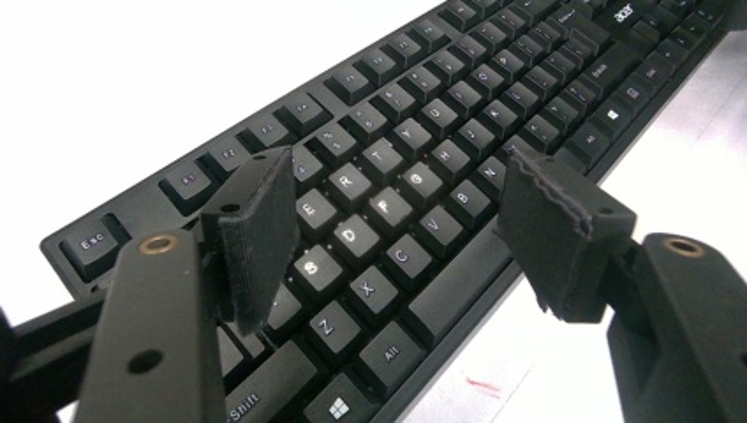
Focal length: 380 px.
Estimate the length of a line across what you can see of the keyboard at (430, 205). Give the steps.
True span ≈ 12.8 cm
Opposite edges: (345, 63), (490, 306)
Span in the image = √((490 − 345)² + (306 − 63)²) = 283 px
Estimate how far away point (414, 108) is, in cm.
17.9
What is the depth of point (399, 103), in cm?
17.6
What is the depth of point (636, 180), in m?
0.20
